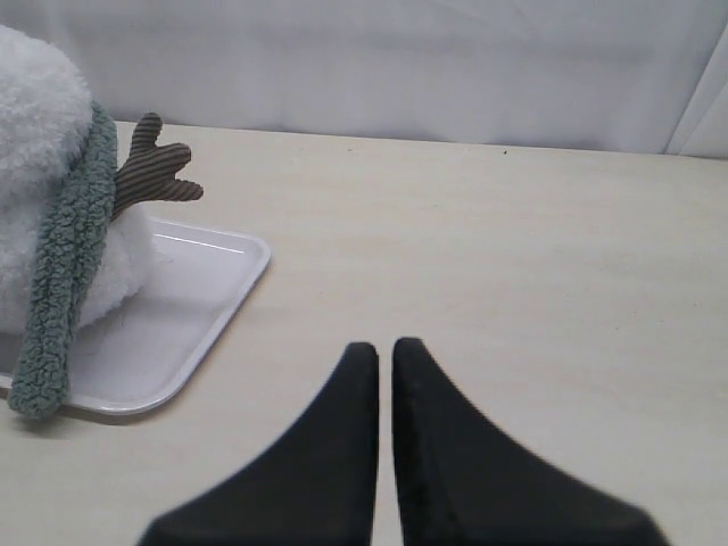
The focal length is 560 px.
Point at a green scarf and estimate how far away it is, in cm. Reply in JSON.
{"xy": [72, 236], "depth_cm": 31.8}
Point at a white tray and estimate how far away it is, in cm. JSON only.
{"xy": [132, 361], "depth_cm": 36.6}
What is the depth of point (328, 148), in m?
0.674
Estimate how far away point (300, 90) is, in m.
0.678
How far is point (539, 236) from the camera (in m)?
0.533
